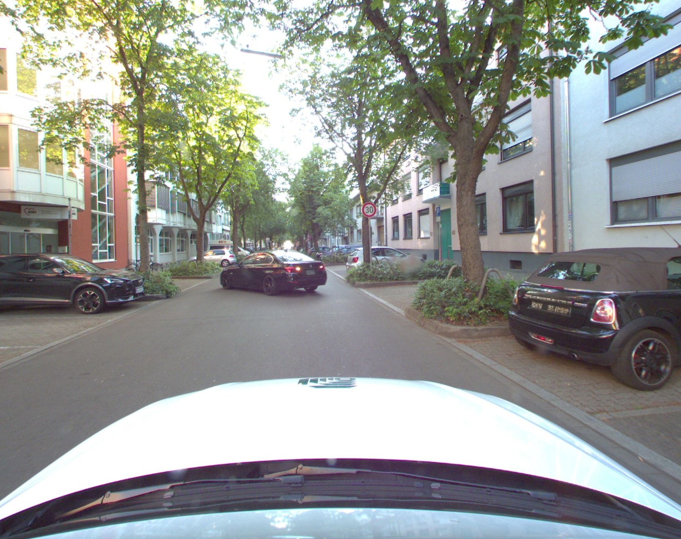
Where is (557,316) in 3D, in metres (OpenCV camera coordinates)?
(2.57, 0.54, 4.41)

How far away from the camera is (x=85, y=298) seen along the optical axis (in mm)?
8659

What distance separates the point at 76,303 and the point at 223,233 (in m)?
49.3

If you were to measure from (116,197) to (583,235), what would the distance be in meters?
24.4

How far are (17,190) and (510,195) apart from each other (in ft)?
64.1

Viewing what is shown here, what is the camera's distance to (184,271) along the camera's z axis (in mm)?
18317

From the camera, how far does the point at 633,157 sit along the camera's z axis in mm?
9690

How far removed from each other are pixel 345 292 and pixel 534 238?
24.5 ft

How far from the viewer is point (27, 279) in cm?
848

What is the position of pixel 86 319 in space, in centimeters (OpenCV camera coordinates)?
(-603, 116, 811)

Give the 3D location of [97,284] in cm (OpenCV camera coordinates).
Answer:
(-615, 36, 862)

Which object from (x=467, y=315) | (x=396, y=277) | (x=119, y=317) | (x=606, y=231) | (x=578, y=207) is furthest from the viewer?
(x=396, y=277)

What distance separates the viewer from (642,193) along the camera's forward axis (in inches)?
375

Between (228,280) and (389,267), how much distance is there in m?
6.41

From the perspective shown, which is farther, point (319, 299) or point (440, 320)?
point (319, 299)

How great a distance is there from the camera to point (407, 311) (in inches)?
306

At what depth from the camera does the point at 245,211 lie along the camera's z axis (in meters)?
36.4

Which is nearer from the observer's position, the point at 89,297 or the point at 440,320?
the point at 440,320

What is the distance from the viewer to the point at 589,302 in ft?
13.3

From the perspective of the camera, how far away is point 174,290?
11.8 metres

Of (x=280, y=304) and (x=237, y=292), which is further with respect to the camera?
(x=237, y=292)

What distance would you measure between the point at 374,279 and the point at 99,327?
907 centimetres

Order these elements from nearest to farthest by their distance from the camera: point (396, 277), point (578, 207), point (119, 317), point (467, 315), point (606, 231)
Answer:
point (467, 315) → point (119, 317) → point (606, 231) → point (578, 207) → point (396, 277)
